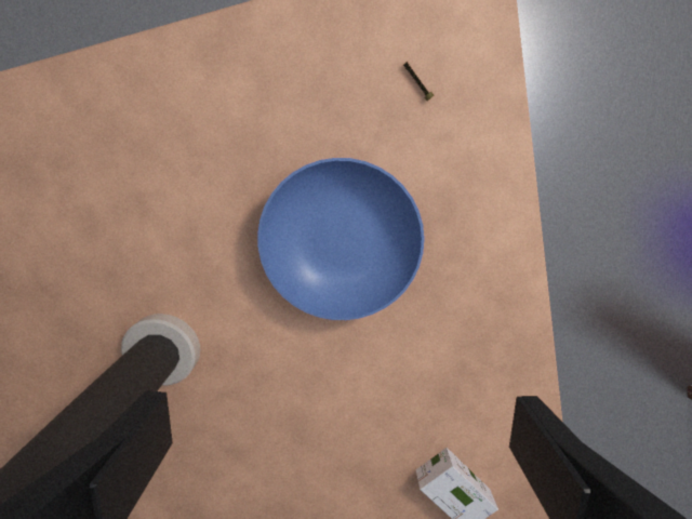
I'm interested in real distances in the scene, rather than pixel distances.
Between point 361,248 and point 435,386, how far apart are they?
20.9 cm

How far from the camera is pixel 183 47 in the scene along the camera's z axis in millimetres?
397

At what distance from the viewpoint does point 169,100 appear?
16.15 inches

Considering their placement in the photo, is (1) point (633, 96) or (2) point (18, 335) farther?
(1) point (633, 96)

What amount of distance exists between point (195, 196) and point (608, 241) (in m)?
1.339

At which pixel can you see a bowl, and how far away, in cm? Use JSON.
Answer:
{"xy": [341, 239], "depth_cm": 44.4}

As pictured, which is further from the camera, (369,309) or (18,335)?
(18,335)

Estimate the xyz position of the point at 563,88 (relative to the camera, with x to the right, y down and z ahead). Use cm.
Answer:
(65.3, -51.4, 115.7)

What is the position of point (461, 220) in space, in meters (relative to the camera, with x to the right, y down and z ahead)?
(0.132, -0.045, 0.441)

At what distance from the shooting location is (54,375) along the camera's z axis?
1.640ft

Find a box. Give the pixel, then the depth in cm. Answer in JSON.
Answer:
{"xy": [455, 488], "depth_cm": 50.0}

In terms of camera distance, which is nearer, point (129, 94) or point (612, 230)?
point (129, 94)

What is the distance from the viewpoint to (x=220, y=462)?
0.534 m

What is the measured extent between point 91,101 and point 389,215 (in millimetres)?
342

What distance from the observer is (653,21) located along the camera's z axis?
1107 mm

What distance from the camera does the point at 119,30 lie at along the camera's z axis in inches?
44.35

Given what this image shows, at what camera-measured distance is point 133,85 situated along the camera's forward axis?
16.01 inches

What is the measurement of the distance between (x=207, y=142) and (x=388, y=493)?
52.1 cm

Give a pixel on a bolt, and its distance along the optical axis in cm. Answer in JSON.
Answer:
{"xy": [418, 82], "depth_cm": 39.7}

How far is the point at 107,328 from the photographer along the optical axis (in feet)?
1.579
